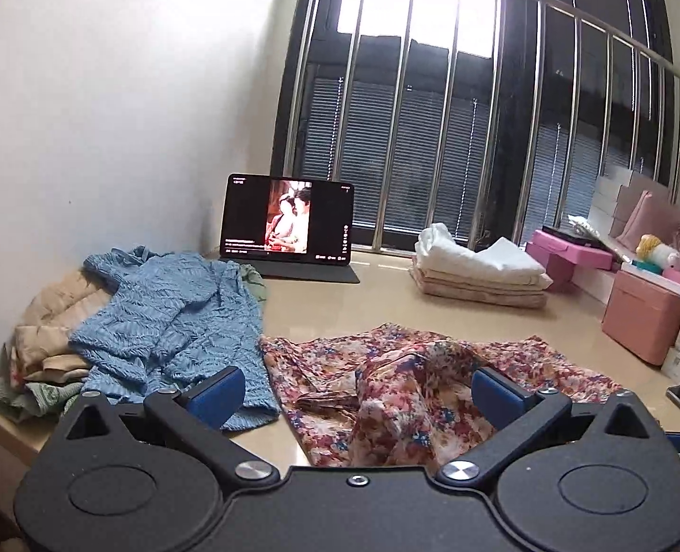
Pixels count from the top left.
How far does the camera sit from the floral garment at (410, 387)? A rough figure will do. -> around 9 inches
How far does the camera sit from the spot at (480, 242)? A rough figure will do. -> around 38 inches
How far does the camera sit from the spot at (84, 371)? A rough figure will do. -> around 10 inches
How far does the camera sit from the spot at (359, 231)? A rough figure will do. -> around 38 inches
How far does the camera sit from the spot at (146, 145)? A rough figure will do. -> around 18 inches
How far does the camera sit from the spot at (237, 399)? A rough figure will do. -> around 5 inches
